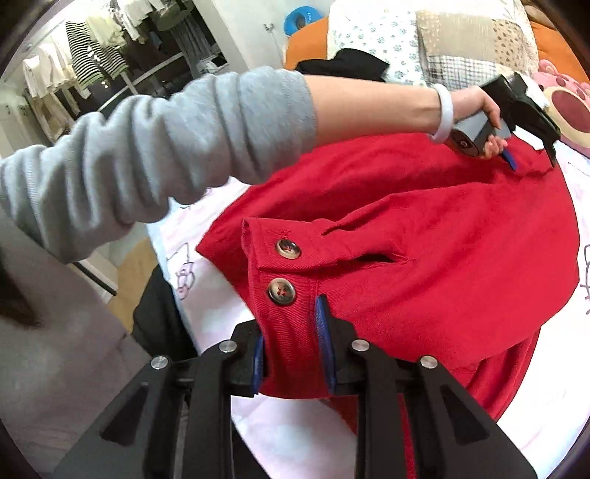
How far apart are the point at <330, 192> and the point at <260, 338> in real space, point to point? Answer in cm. 27.7 cm
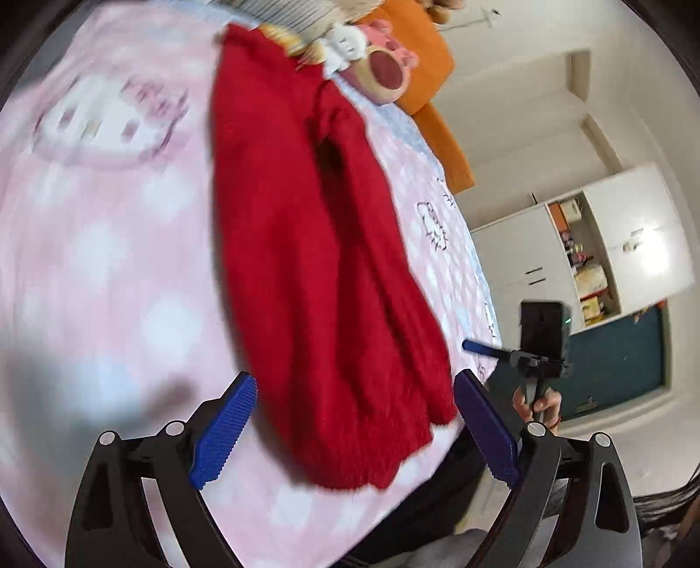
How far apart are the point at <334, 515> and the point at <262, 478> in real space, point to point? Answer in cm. 9.4 cm
